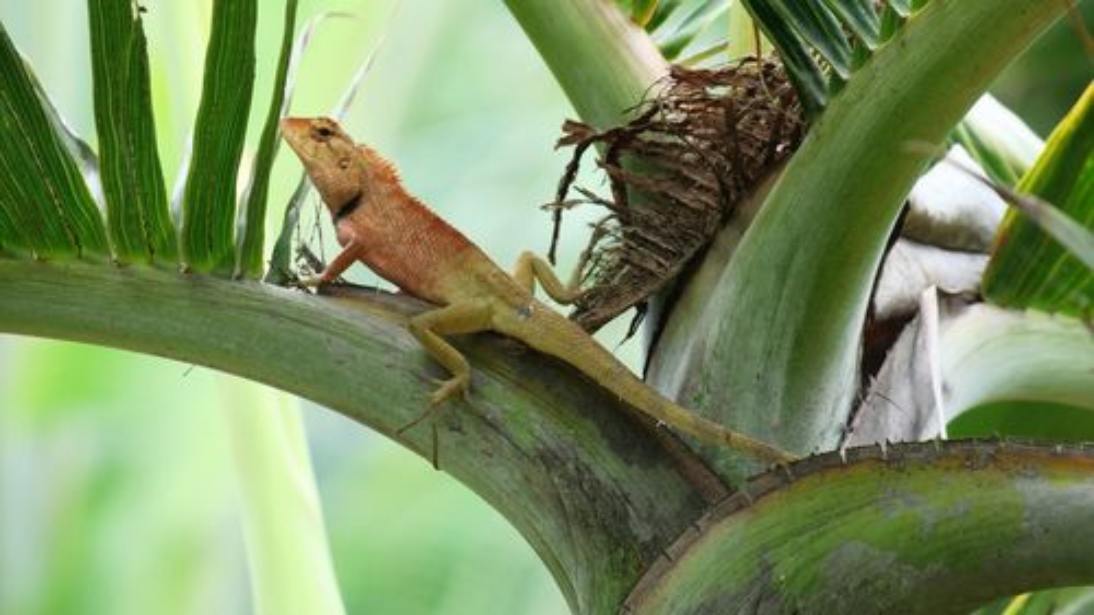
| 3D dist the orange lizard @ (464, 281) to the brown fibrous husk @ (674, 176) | 11.1 cm |
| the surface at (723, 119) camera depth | 65.7 cm |
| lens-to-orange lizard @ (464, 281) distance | 74.8 cm |
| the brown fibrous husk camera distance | 66.3 cm |
